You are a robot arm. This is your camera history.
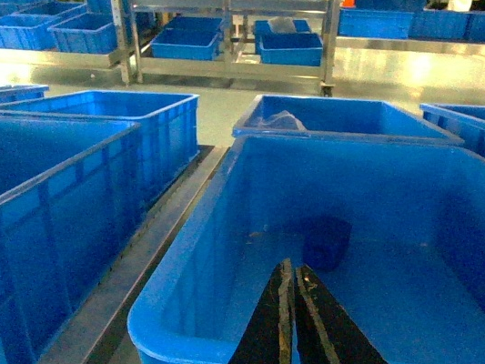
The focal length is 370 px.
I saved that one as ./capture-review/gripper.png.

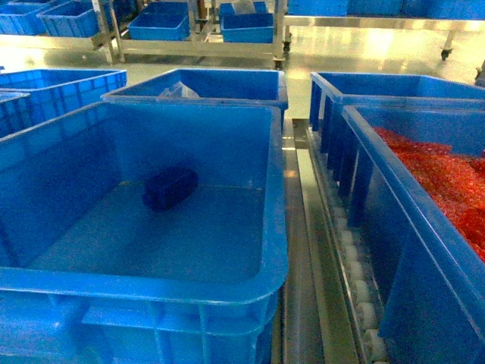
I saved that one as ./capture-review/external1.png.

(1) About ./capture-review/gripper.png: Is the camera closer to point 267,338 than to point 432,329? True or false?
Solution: true
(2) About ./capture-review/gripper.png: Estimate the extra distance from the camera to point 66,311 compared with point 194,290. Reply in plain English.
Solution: The camera's distance to point 66,311 is greater than its distance to point 194,290 by 129 mm.
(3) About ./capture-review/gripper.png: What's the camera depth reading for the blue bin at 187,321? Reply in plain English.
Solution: The z-distance from the camera to the blue bin at 187,321 is 247 mm.
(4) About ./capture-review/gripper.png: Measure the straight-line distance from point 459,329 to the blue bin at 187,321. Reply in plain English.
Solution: Taking depth into account, point 459,329 and the blue bin at 187,321 are 317 mm apart.
